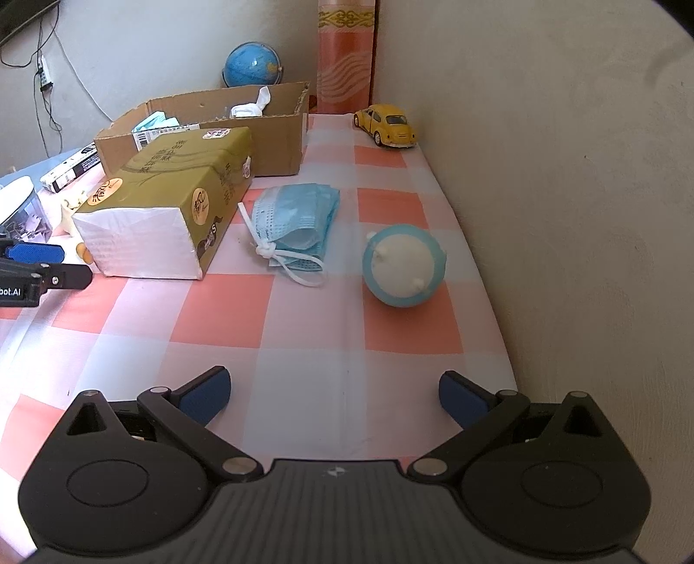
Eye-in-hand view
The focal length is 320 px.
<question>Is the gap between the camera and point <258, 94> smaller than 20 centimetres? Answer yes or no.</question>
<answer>no</answer>
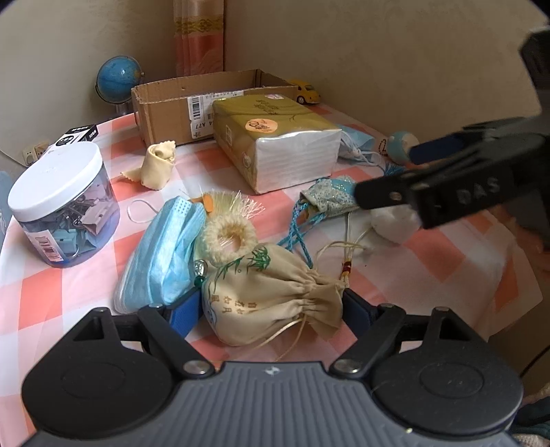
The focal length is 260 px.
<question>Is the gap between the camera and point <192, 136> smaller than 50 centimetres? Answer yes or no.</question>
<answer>yes</answer>
